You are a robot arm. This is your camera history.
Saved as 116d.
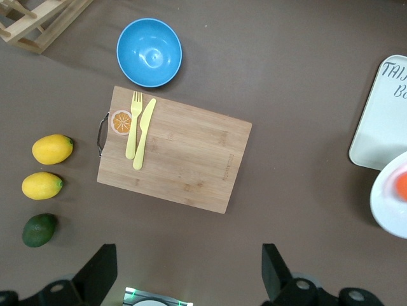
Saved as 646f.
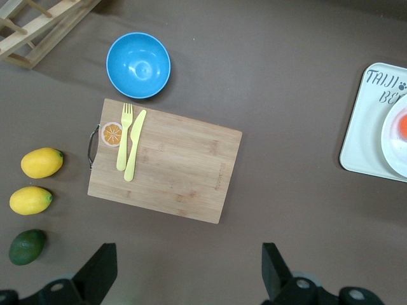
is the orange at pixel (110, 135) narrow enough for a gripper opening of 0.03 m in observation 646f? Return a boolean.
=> false
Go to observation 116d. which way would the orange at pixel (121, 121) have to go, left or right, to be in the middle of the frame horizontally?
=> right
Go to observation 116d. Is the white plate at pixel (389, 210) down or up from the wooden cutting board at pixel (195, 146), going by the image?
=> down
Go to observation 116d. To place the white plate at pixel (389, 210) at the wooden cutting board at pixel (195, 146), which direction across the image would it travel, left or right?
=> left
